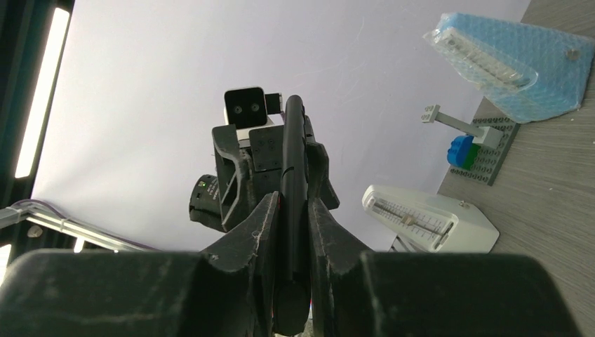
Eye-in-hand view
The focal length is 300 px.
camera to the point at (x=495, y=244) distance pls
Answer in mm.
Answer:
About 461 millimetres
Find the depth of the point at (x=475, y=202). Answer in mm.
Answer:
About 545 millimetres
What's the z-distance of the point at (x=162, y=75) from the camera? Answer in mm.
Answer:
About 716 millimetres
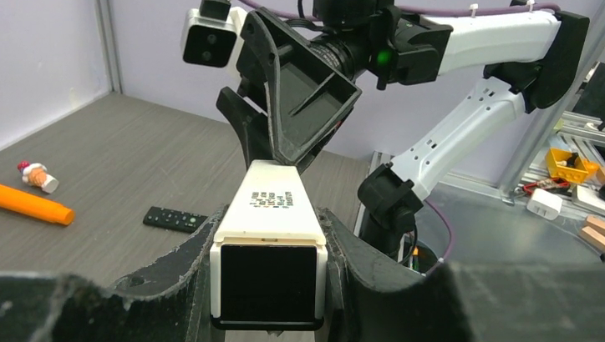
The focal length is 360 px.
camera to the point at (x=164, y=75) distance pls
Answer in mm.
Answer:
About 921 millimetres
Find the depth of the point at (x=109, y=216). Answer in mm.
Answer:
About 592 millimetres
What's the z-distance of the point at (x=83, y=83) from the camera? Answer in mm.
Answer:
About 883 millimetres
